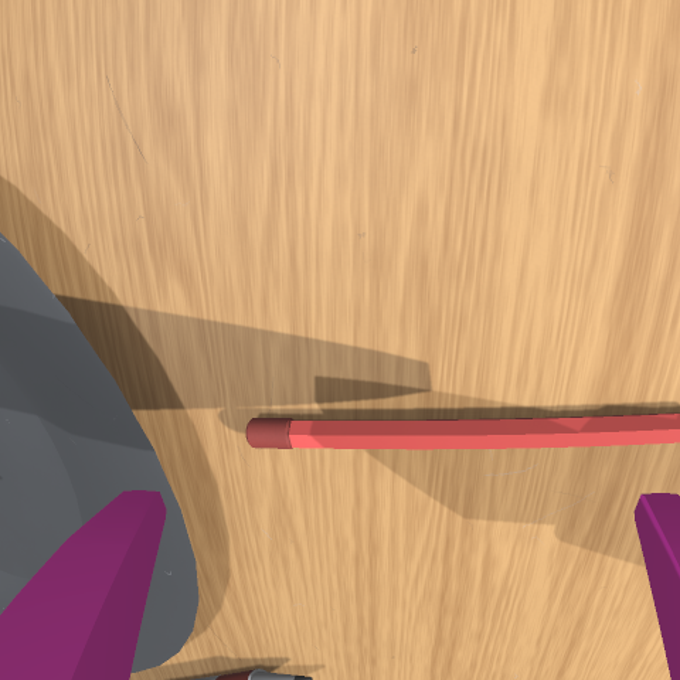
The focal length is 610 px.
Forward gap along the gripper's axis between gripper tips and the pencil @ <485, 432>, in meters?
0.035
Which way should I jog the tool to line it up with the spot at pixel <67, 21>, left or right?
left
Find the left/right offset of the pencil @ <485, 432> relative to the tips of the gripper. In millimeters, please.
21 right
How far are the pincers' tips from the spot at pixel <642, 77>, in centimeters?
10.2
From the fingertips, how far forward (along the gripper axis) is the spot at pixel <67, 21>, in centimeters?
7.3
